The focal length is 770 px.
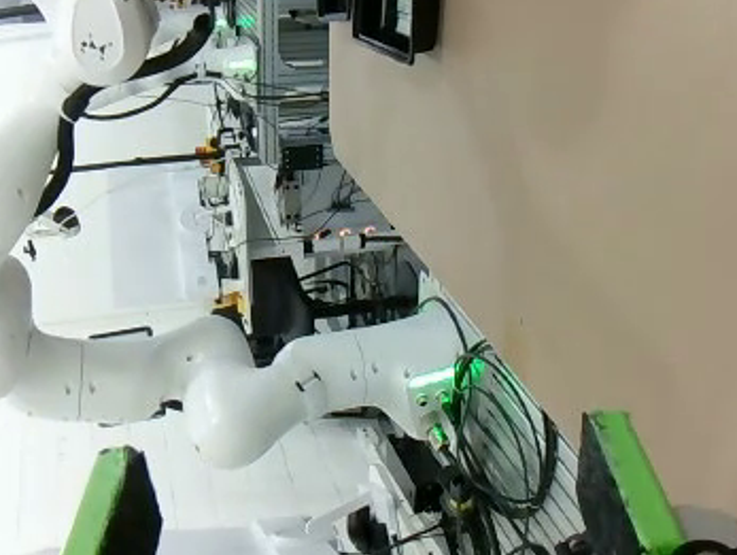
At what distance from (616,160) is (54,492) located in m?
3.559

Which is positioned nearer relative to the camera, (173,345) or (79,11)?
(79,11)

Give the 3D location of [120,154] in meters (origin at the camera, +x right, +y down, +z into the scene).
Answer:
(-1.017, -0.495, 3.005)

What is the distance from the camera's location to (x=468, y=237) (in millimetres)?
667

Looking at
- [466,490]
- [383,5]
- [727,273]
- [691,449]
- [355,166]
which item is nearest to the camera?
[727,273]

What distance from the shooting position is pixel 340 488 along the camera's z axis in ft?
11.570

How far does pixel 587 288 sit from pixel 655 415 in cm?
10.0

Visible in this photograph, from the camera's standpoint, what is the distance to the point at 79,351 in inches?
38.73

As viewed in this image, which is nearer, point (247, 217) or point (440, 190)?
point (440, 190)

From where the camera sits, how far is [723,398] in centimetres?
36.7

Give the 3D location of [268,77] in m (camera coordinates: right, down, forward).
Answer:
(-0.335, -0.659, 2.480)

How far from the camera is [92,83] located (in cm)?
72.9

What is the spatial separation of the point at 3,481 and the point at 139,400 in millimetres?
2925

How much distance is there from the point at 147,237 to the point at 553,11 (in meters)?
2.381

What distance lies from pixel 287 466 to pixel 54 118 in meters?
3.044

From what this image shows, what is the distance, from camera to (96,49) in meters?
0.679

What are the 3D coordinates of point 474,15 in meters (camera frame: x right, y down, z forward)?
(0.085, -0.211, 0.592)

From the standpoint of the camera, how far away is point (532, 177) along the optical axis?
0.543 meters

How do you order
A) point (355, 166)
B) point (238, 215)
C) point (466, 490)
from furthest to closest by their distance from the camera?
1. point (238, 215)
2. point (466, 490)
3. point (355, 166)

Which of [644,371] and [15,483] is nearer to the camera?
[644,371]

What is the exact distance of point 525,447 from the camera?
0.922 m

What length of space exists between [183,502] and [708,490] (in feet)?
10.790

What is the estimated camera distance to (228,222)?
2.704 metres
